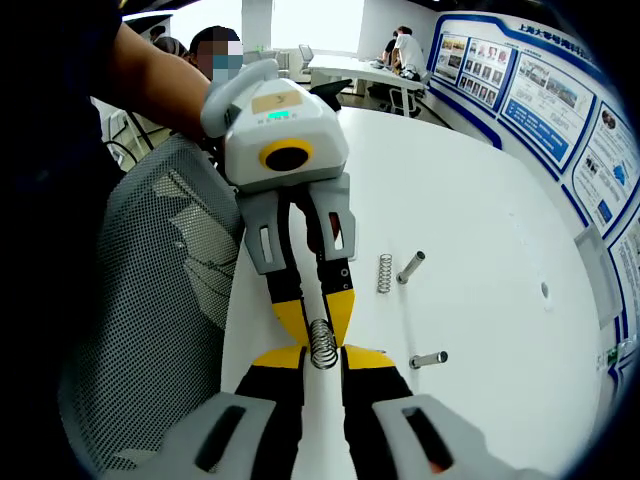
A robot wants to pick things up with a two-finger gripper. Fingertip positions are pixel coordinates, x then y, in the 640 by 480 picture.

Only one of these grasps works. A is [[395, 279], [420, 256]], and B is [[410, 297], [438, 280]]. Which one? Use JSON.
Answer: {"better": "A", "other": "misses"}

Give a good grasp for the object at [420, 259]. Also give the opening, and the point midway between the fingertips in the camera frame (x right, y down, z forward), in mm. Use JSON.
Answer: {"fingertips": [[404, 250], [415, 290]], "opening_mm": 55, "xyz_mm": [102, 27, 237]}

